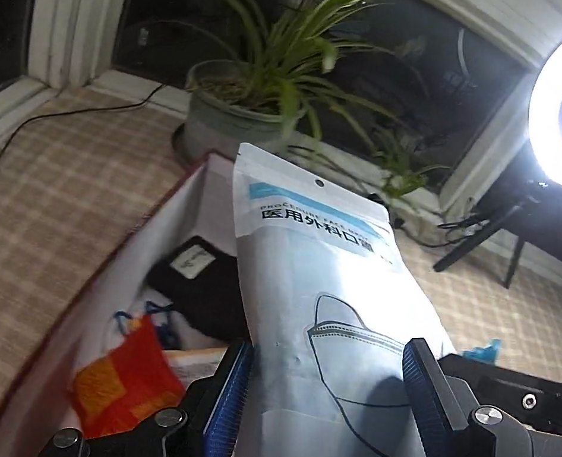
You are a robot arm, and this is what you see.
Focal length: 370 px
1. The spot at pixel (175, 399) and the spot at pixel (220, 339): distance in cm? Digits only.
10.0
2. Estimate the distance from the camera to the spot at pixel (65, 269). Report lengths in cm. Digits only.
30.2
3. Is the spot at pixel (389, 184) set back farther from the camera than the spot at pixel (220, 339)?
Yes.
4. whether the spot at pixel (280, 451) is farther from the viewer than the spot at pixel (500, 166)
No.
5. Range to the spot at pixel (175, 399) in cm? Digits only.
18.1
6. From where this photo was taken, how far away is the spot at pixel (54, 415) in cm? Digits only.
18.6
